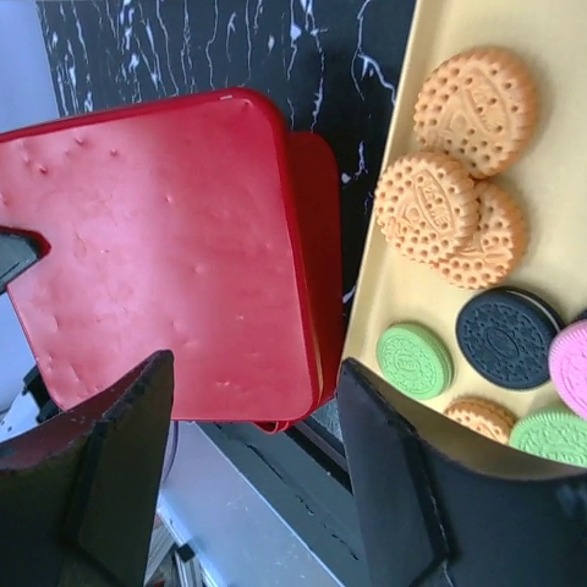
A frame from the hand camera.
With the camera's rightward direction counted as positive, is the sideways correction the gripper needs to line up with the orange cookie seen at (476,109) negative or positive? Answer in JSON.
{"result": "positive"}
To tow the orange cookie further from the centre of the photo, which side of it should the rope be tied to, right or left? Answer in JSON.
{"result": "right"}
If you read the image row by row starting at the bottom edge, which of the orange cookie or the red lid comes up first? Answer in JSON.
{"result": "the red lid"}
